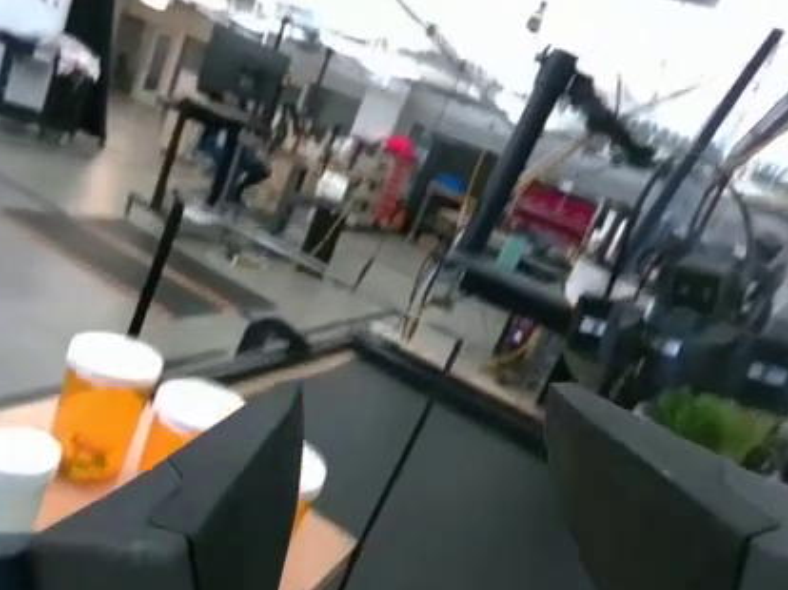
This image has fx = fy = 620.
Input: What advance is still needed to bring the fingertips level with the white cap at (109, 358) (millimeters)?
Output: 218 mm.
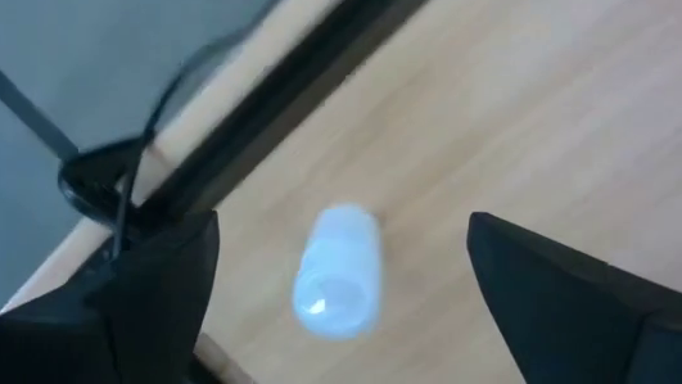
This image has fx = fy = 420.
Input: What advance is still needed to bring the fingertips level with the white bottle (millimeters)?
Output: 28 mm.
